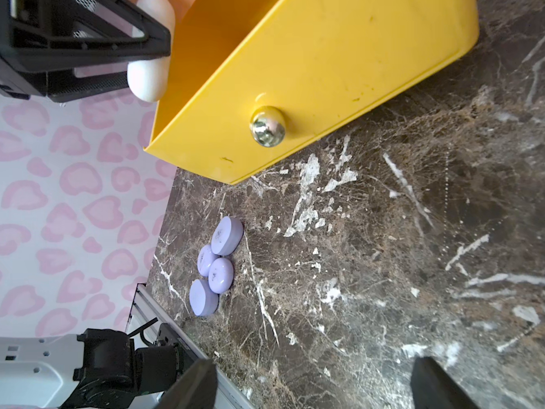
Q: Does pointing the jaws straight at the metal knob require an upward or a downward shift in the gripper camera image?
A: Up
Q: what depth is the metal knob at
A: About 16.6 centimetres
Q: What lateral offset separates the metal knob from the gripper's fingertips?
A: Left by 2.7 centimetres
